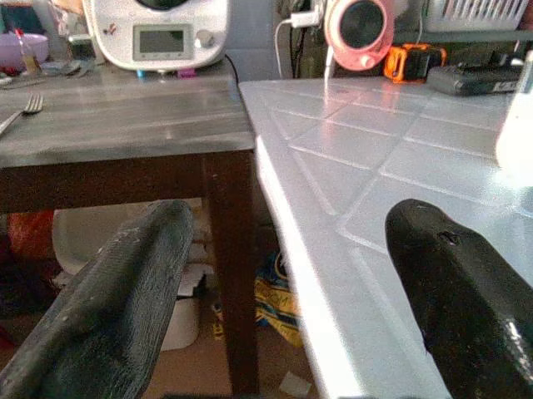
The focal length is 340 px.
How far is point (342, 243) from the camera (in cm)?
21.8
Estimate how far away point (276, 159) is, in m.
0.34
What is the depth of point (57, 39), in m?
0.85
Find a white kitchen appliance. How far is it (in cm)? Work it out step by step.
Location: (143, 35)
Edge pixels: (94, 35), (226, 35)
Apparent size = 226 - 94 = 132 px
Real size ~ 26.9 cm
Distance from the camera = focal length * real size / apparent size = 340 * 26.9 / 132 = 69.3 cm
